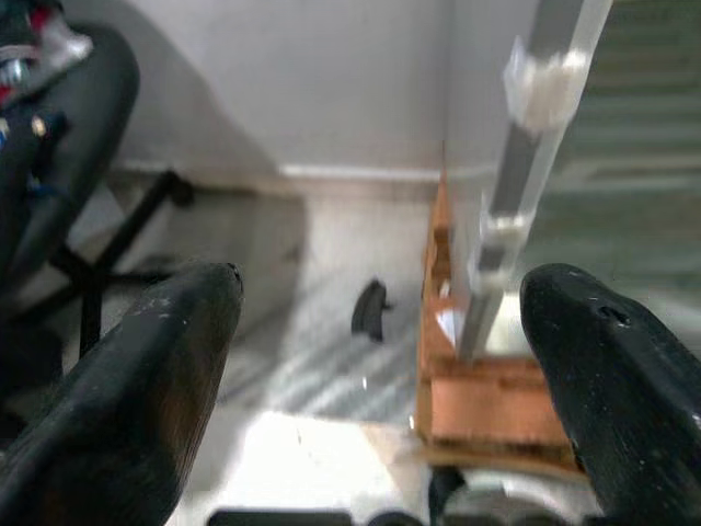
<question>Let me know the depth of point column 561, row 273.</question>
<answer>~3.6 inches.</answer>
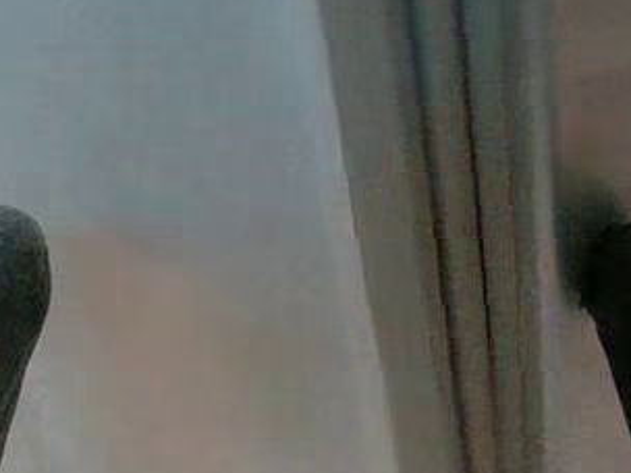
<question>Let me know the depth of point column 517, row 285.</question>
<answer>~3.7 inches.</answer>
